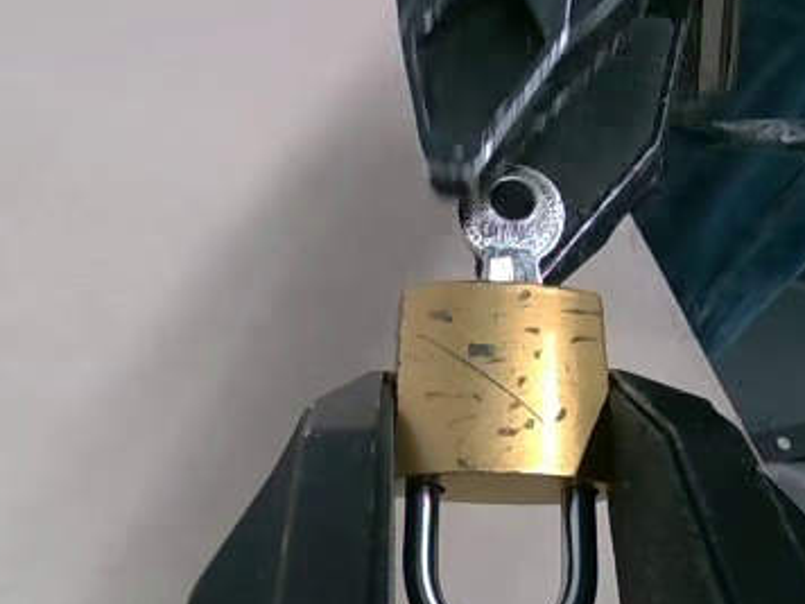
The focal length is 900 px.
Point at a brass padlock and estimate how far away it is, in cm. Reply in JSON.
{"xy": [498, 381], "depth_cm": 9.2}
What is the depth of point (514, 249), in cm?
10.0
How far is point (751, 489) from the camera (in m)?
0.074
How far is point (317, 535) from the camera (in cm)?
7.1
